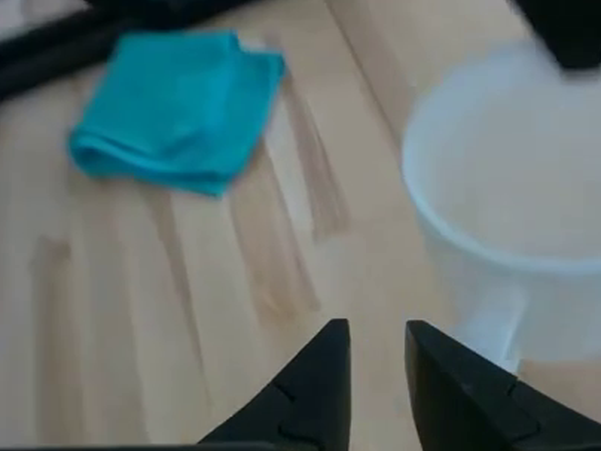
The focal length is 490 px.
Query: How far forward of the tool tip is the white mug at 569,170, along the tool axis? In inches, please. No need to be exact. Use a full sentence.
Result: The fingertips would come level with the white mug at 569,170 after a forward move of 3 in.
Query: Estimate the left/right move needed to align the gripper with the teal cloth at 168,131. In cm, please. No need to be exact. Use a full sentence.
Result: The TCP must translate sideways to align with the teal cloth at 168,131, by 16 cm left.
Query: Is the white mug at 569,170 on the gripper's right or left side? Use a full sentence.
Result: Relative to my fingers, the white mug at 569,170 is on my right.
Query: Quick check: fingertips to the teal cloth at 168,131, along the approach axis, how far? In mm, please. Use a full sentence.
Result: Projected onto the approach axis, the distance from the fingertips to the teal cloth at 168,131 comes to 325 mm.
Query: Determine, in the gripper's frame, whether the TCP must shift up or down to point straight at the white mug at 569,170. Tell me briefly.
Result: Move the gripper up.
